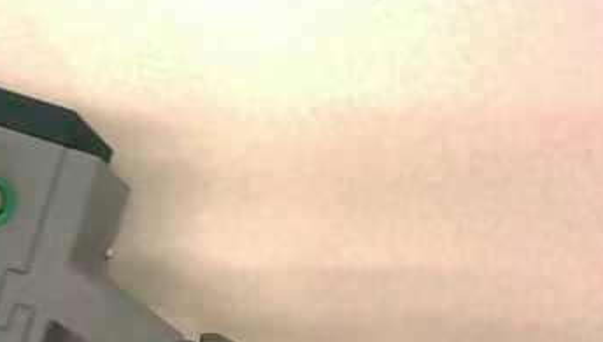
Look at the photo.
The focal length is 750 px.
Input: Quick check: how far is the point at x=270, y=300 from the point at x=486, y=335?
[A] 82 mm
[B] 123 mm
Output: A
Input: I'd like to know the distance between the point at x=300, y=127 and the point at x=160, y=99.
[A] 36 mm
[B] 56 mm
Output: B
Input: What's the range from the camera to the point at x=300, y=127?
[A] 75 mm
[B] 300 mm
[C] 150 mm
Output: B
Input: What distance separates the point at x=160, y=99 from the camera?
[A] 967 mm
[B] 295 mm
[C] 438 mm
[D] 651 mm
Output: B
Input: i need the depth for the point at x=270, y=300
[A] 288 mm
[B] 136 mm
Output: A
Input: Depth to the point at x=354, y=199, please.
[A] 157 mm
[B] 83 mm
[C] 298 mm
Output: C
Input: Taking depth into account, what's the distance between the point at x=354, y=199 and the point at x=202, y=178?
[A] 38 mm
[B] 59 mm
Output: B
